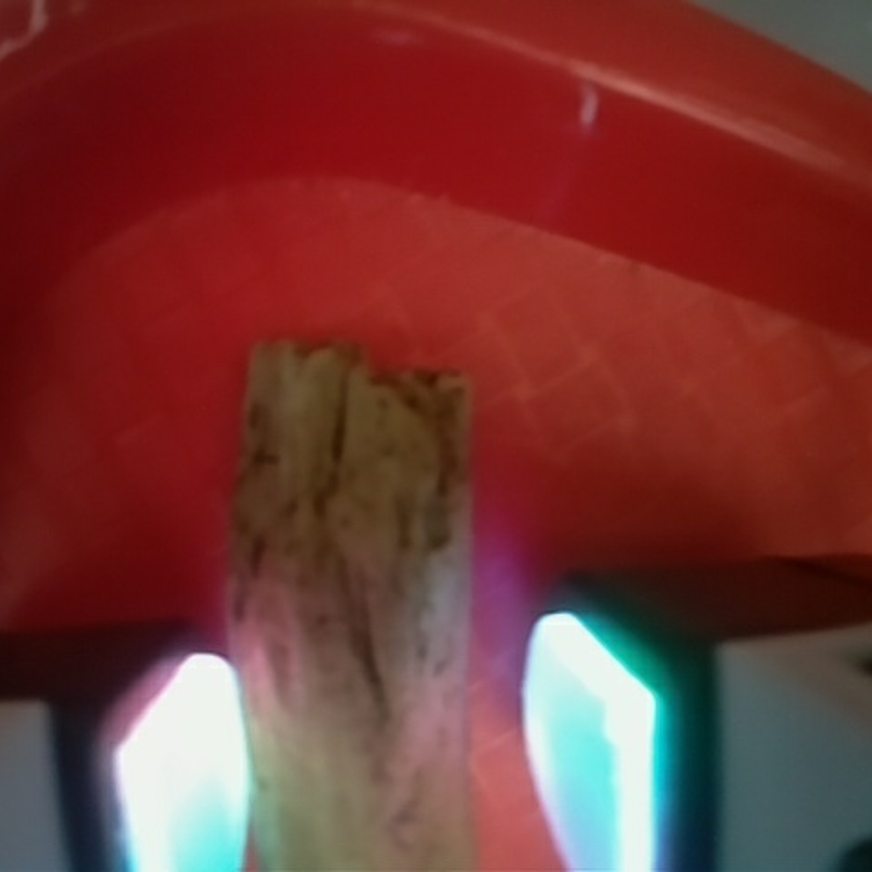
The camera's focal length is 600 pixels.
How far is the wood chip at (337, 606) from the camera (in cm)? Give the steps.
Physical span ≈ 2.1 cm
Edges: (229, 609), (470, 604)
Apparent span = √((470 - 229)² + (609 - 604)²) = 241 px
Depth = focal length × physical span / apparent span = 600 × 2.1 / 241 = 5.2 cm
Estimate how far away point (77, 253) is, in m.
0.06
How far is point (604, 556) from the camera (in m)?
0.07
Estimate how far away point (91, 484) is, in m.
0.06
